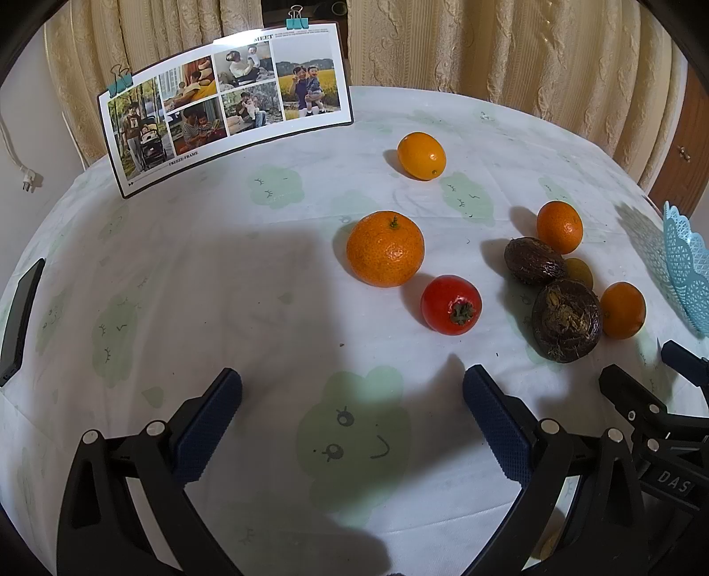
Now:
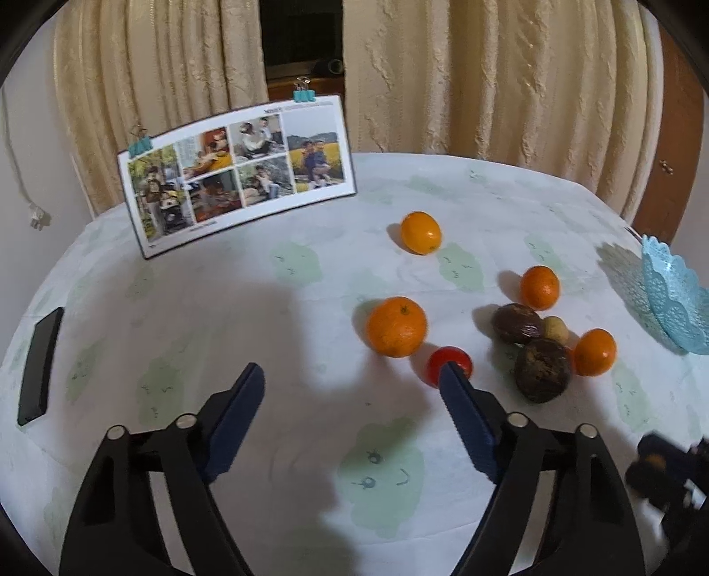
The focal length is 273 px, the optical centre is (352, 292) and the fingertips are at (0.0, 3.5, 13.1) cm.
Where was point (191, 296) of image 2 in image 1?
[160, 229]
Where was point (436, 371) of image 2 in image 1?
[432, 309]
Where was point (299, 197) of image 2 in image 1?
[289, 124]
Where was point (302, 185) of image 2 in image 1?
[293, 112]
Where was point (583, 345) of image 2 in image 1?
[609, 299]
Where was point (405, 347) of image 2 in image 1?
[392, 272]
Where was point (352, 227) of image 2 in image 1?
[343, 150]
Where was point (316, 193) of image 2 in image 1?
[307, 120]
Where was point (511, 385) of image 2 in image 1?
[526, 336]
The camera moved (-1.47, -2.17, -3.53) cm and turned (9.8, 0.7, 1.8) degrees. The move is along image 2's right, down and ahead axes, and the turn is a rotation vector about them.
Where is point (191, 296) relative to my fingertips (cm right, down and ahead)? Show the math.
In image 1: (160, 229)
Lens distortion: too large to triangulate
Depth ~ 22.2 cm
Right of the camera ~ -14.9 cm
Down from the camera ~ 0.3 cm
From the fingertips = (right, down, depth) - fingertips = (-14.9, 0.3, 22.2) - (0.0, 3.5, 13.1) = (-14.9, -3.2, 9.1) cm
Would closing now pinch that exact spot? no
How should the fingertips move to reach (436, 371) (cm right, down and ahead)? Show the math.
In image 1: (432, 309)
Lens distortion: too large to triangulate
Depth ~ 14.9 cm
Right of the camera ~ 4.9 cm
Down from the camera ~ 4.6 cm
From the fingertips = (right, down, depth) - fingertips = (4.9, 4.6, 14.9) - (0.0, 3.5, 13.1) = (4.9, 1.1, 1.8) cm
Would closing now pinch that exact spot? maybe
